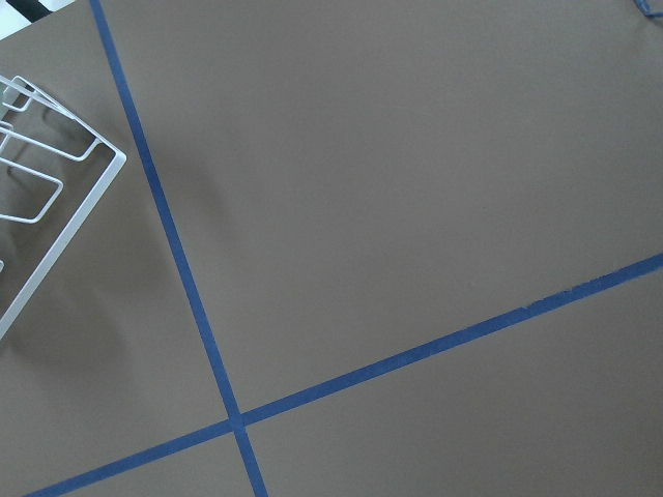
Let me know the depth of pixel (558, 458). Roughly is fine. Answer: 34 centimeters
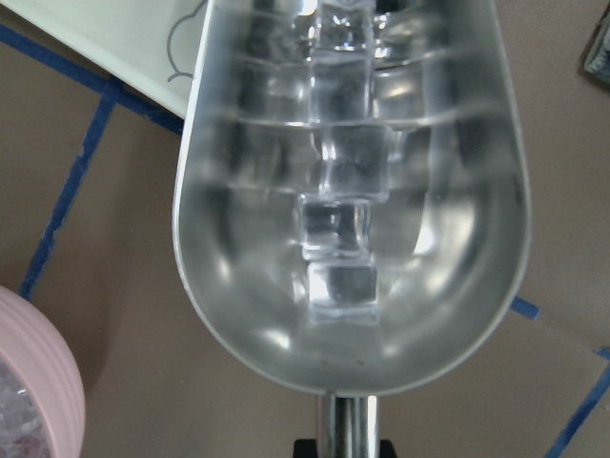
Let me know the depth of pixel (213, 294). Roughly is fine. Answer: 14 centimeters
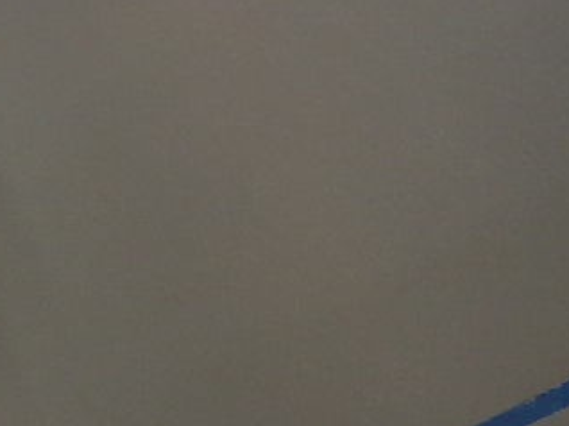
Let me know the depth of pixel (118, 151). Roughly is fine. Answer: 42 centimeters
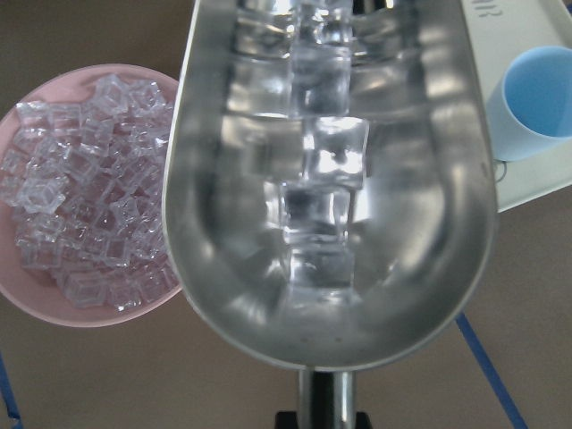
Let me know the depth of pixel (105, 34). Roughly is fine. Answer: 44 centimeters
